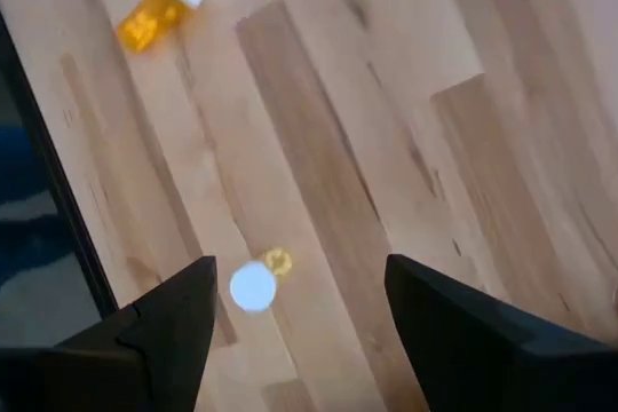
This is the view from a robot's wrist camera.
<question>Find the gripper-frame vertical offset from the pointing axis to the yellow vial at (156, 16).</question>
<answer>up 9.0 centimeters</answer>
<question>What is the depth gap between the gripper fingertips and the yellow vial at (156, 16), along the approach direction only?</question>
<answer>20.0 centimeters</answer>
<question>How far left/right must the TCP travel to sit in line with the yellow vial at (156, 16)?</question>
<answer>left 9.4 centimeters</answer>
